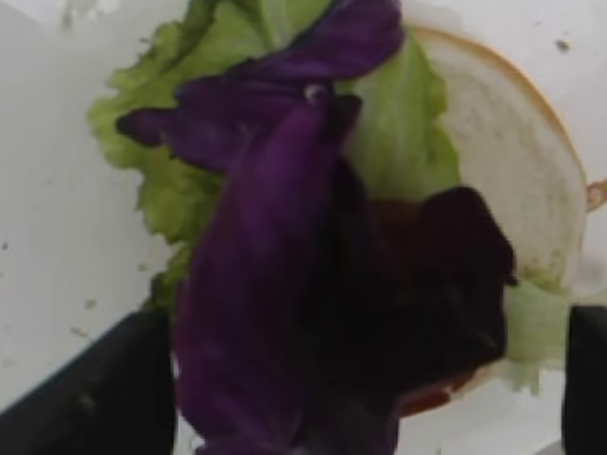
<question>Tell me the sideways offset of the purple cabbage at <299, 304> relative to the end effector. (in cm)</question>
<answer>left: 1.2 cm</answer>
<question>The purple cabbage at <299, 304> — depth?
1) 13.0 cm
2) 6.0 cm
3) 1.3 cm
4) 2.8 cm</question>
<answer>1</answer>
